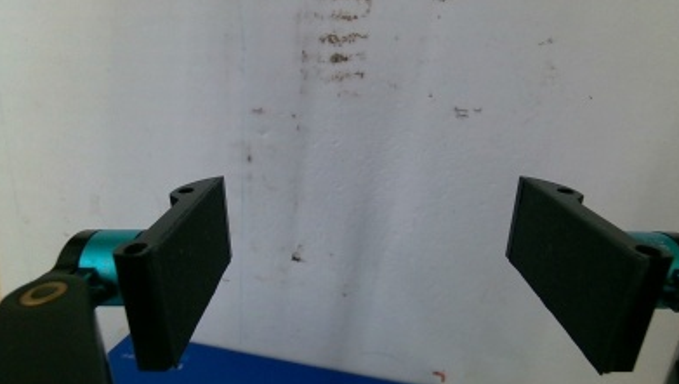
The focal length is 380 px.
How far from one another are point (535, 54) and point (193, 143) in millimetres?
216

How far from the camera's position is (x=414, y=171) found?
0.780ft

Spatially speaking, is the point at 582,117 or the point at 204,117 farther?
the point at 204,117

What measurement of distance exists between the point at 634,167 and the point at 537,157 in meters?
0.056

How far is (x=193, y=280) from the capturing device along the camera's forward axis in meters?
0.082

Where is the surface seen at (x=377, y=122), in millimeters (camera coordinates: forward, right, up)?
(232, 23, 43)

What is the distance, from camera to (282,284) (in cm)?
27.0

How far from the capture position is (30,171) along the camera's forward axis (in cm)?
27.1

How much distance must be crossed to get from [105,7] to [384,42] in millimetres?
176

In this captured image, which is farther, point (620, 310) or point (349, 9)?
point (349, 9)

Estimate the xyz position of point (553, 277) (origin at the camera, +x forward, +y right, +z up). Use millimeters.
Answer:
(88, 50, -20)

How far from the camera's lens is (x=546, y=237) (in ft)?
0.301

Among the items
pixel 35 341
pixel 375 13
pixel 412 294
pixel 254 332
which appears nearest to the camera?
pixel 35 341

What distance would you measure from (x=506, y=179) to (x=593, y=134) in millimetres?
54

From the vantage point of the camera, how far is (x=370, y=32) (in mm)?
220

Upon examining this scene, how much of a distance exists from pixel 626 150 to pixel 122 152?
32.0 cm

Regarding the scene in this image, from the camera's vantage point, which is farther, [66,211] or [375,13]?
[66,211]

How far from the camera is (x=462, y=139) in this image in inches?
9.03

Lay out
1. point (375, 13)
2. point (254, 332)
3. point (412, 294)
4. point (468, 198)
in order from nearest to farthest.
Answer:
point (375, 13), point (468, 198), point (412, 294), point (254, 332)

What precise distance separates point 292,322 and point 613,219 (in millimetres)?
223

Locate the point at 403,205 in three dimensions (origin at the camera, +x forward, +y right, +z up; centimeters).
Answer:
(24.4, 4.1, -0.9)

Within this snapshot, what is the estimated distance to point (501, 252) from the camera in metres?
0.245

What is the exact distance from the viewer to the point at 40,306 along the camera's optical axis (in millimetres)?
60
